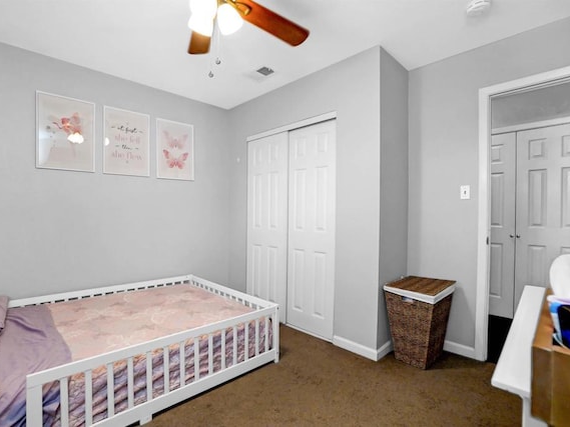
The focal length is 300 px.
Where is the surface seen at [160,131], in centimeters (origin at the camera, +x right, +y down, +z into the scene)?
(-130, -86, 313)

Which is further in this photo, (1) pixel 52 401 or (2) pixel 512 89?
(2) pixel 512 89

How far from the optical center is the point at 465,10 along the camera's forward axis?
1944mm

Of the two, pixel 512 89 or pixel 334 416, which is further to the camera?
pixel 512 89

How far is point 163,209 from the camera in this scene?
3159 mm

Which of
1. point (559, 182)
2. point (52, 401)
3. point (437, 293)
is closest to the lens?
point (52, 401)

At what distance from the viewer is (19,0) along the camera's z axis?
1.80 m

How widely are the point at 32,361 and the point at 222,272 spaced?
228 cm

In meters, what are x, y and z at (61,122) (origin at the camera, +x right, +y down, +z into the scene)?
(-1.91, -0.78, 2.52)

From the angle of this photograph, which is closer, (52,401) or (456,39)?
(52,401)

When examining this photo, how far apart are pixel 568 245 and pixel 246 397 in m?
3.23

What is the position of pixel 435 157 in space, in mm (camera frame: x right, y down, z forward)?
(1254, -469, 2578)

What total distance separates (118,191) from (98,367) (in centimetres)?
181

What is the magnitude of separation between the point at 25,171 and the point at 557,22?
3.99 meters

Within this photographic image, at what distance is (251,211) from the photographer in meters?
3.48

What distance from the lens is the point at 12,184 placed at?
2.29m

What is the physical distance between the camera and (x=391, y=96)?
2486mm

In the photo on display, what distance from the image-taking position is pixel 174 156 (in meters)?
3.23

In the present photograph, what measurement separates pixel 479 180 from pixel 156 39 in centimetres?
263

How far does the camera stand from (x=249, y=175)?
3.51 meters

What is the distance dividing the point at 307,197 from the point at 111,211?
1.86m

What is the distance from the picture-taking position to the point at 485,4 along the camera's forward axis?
1.85 meters

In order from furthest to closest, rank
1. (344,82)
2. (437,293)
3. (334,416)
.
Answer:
1. (344,82)
2. (437,293)
3. (334,416)
